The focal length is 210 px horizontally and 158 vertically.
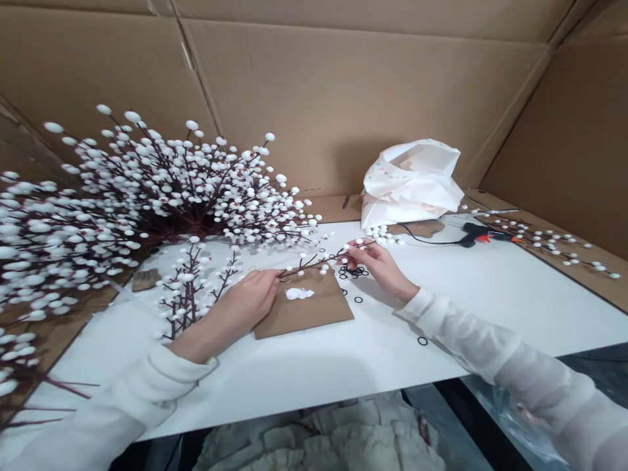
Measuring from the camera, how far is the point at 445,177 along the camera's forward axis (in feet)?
1.50

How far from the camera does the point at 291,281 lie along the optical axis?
1.242 feet

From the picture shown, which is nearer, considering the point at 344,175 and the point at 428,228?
the point at 428,228

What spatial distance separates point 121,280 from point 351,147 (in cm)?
63.3

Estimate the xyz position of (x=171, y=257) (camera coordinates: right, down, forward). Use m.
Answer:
(-0.285, 0.060, 0.438)

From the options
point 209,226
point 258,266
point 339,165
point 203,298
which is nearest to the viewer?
point 203,298

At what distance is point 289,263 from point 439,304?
26.2cm

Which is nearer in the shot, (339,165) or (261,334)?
(261,334)

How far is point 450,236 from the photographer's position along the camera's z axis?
486 mm

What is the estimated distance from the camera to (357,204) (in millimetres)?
618

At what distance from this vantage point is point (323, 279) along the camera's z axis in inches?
14.99

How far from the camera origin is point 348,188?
647mm

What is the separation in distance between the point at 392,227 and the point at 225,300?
41.5 centimetres

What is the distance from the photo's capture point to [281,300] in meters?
0.34

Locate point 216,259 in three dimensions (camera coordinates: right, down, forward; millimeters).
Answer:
(-198, 65, 444)

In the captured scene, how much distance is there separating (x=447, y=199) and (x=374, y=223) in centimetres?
17.4

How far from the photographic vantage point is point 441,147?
407 mm

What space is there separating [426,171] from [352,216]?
8.80 inches

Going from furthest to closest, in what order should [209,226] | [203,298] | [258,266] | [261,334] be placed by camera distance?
[209,226] > [258,266] > [203,298] > [261,334]

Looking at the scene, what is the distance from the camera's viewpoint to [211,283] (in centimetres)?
37.3

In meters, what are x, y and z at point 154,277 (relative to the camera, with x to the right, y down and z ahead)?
(-0.283, 0.098, 0.390)

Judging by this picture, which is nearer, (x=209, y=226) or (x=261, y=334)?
(x=261, y=334)

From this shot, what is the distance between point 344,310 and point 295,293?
0.278ft
